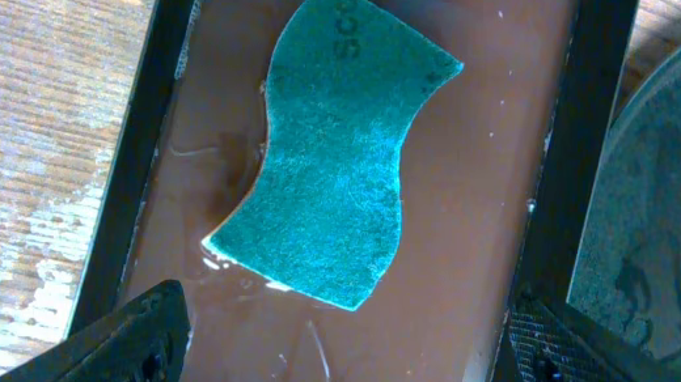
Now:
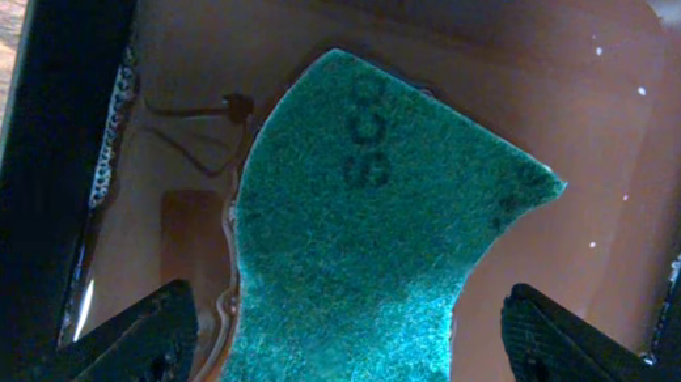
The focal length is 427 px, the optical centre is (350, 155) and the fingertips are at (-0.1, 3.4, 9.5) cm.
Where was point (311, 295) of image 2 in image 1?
[313, 123]
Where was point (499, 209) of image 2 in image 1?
[425, 81]
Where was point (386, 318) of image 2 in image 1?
[358, 144]
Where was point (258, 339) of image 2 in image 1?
[280, 156]
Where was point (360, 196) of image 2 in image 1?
[343, 63]
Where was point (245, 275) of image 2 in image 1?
[272, 119]
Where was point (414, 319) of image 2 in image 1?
[376, 151]
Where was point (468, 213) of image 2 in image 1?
[406, 81]
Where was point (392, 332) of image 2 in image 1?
[362, 155]
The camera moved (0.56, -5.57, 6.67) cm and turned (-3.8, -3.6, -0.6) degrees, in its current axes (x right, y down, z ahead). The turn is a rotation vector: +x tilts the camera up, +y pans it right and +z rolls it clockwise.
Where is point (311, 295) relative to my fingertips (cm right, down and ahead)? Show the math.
In image 1: (313, 123)
Lens distortion: small
Corrected for the turn = (313, 123) rotated by (3.8, 3.6, 0.6) degrees = (340, 94)
Disparity in y = 94 - 295 = -201 px
Pixels from centre = 94 - 155 = -61 px
Depth = (focal length · move down - pixels from centre · move ahead) / disparity = (427 · (-5.57) - (-61) · 6.67) / (-201) = (-2378.39 - (-406.87)) / (-201) = -1971.52 / (-201) = 9.8 cm
Right of the camera = (x - centre x) · depth / focal length = (311 - 350) · 9.8 / 427 = -0.9 cm
Down from the camera = (y - centre y) · depth / focal length = (295 - 155) · 9.8 / 427 = 3.2 cm
Offset = (right, down, depth) - fingertips = (-0.9, 3.2, 9.8) - (-0.1, 3.4, 9.5) = (-0.8, -0.2, 0.3) cm
If I closed now, would that point be between the fingertips? yes
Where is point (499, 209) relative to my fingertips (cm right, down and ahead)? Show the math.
In image 1: (425, 81)
Lens distortion: small
Corrected for the turn = (425, 81) rotated by (3.8, 3.6, 0.6) degrees = (455, 51)
Disparity in y = 51 - 209 = -158 px
Pixels from centre = 51 - 155 = -104 px
Depth = (focal length · move down - pixels from centre · move ahead) / disparity = (427 · (-5.57) - (-104) · 6.67) / (-158) = (-2378.39 - (-693.68)) / (-158) = -1684.71 / (-158) = 10.7 cm
Right of the camera = (x - centre x) · depth / focal length = (499 - 350) · 10.7 / 427 = 3.7 cm
Down from the camera = (y - centre y) · depth / focal length = (209 - 155) · 10.7 / 427 = 1.4 cm
Offset = (right, down, depth) - fingertips = (3.7, 1.4, 10.7) - (-0.1, 3.4, 9.5) = (3.8, -2.0, 1.2) cm
If I closed now, would that point be between the fingertips? no
